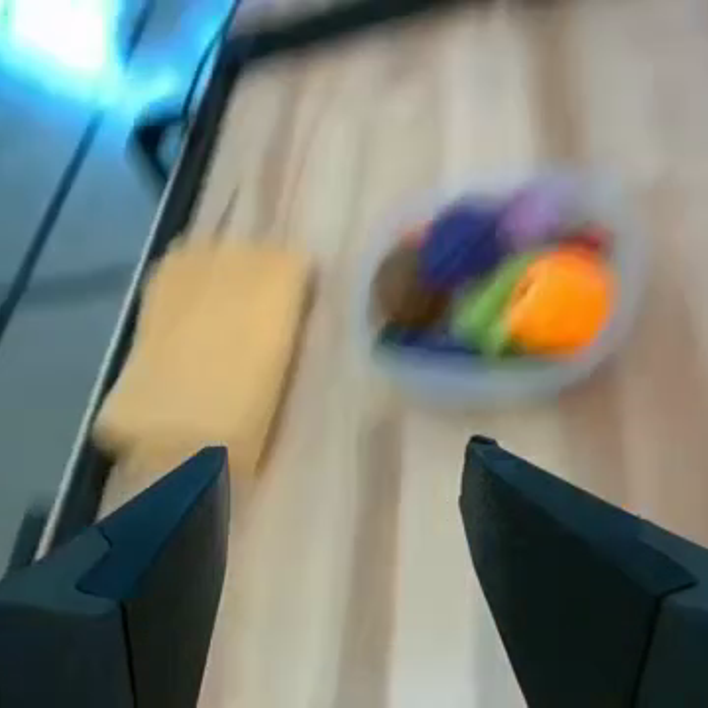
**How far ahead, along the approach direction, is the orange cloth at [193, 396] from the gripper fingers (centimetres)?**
32.3 centimetres.

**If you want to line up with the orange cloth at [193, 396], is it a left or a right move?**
Going by the photo, left.

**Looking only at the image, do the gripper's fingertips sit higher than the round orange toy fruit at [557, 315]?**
No.

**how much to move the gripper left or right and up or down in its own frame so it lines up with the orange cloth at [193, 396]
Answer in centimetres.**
In the gripper's frame, pointing the fingers straight at the orange cloth at [193, 396] calls for a shift of 7.4 centimetres to the left and 12.4 centimetres down.

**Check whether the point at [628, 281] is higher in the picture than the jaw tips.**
Yes.

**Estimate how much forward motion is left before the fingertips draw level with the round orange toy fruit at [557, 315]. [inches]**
Around 9.1 inches to go.

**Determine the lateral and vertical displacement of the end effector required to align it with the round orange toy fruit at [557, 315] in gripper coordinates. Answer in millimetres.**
The in-plane displacement from the gripper axis to the round orange toy fruit at [557, 315] amounts to 136 millimetres to the right and 38 millimetres down.

